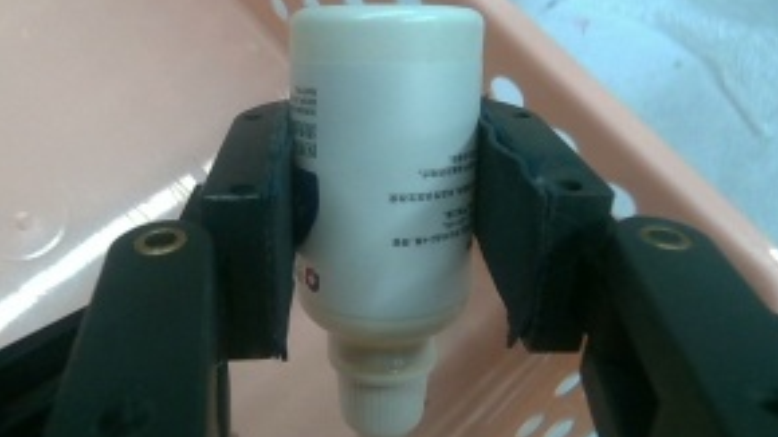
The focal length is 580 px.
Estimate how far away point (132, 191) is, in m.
0.175
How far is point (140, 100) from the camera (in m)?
0.185
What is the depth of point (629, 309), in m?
0.070
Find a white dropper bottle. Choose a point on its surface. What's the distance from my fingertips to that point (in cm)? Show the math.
Where the fingertips would meet: pixel (377, 162), depth ≈ 10.8 cm
White dropper bottle: pixel (384, 60), depth ≈ 9.1 cm
Ahead = object depth - fingertip depth = 9.1 - 10.8 = -1.7 cm
Right of the fingertips ≈ 0.0 cm
Down from the fingertips ≈ -1.5 cm
Straight-line distance = √(ahead² + right² + down²) = √((-1.7)² + 0.0² + (-1.5)²) = 2.3 cm
